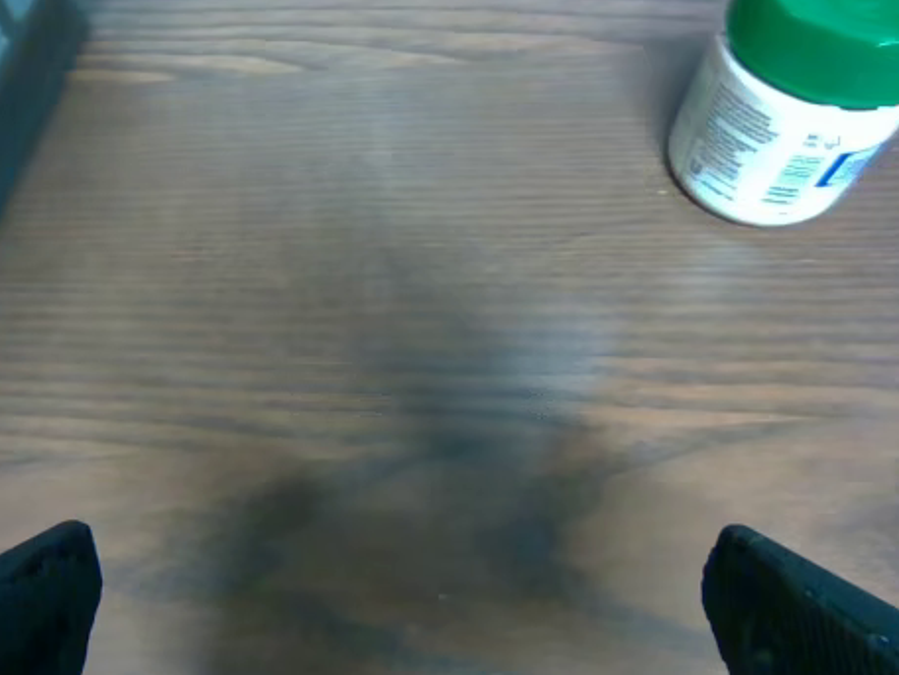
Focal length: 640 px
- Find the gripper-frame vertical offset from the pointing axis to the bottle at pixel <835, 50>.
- up by 6.6 cm
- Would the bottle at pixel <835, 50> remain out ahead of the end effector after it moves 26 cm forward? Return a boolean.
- false
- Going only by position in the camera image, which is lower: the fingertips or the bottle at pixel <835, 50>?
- the fingertips
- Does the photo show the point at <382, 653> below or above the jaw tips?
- below
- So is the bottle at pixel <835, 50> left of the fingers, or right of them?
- right
